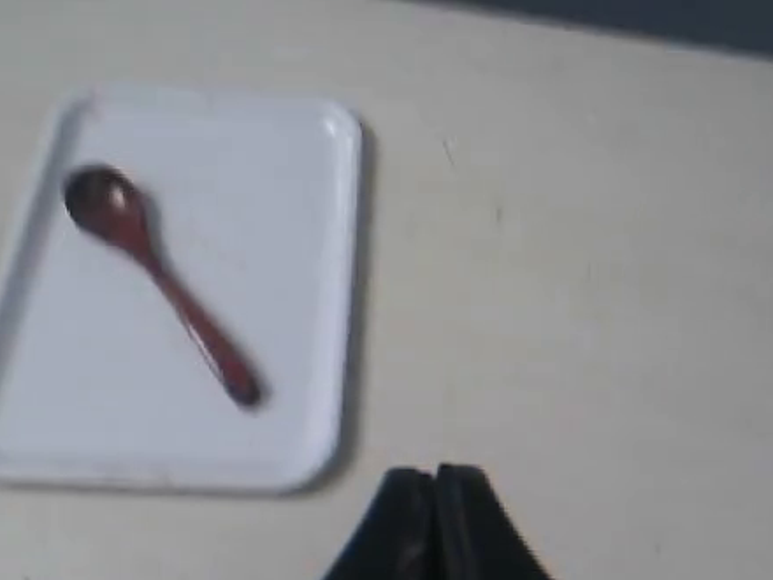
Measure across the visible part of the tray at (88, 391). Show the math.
True size ≈ 19.7 cm
Edges: (1, 279), (349, 304)
Size in pixels = √((349 − 1)² + (304 − 279)²) = 349 px
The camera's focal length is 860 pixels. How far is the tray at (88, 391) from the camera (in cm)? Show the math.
Distance from the camera = focal length × true size / size in pixels = 860 × 19.7 / 349 = 48.5 cm
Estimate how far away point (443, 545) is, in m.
0.093
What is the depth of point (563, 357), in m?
0.495
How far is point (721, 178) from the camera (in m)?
0.578
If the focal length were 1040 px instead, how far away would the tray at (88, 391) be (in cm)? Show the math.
Distance from the camera = focal length × true size / size in pixels = 1040 × 19.7 / 349 = 58.7 cm
